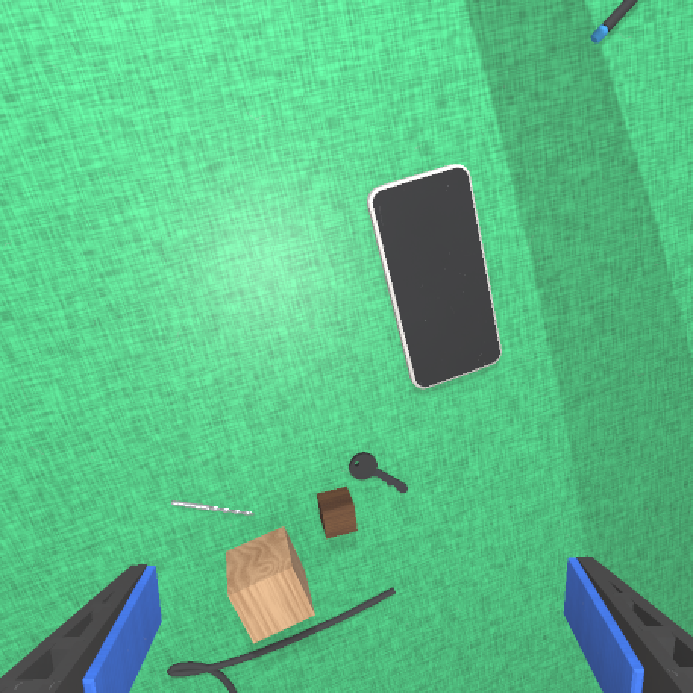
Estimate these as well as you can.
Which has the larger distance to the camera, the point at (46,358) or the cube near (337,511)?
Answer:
The cube near (337,511) is the more distant one.
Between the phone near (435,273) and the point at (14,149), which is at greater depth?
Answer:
The farther one is the phone near (435,273).
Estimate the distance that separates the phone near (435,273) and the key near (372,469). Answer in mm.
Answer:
That's roughly 152 millimeters.
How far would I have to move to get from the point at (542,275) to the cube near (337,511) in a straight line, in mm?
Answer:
They're about 224 millimeters apart.
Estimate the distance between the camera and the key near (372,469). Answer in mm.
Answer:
Roughly 426 millimeters from the viewpoint.
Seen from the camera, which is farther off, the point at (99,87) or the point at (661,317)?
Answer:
That's the point at (661,317).
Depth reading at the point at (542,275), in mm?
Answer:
The point at (542,275) sits about 411 millimeters away.
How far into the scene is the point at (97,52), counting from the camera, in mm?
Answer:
308 millimeters, roughly.
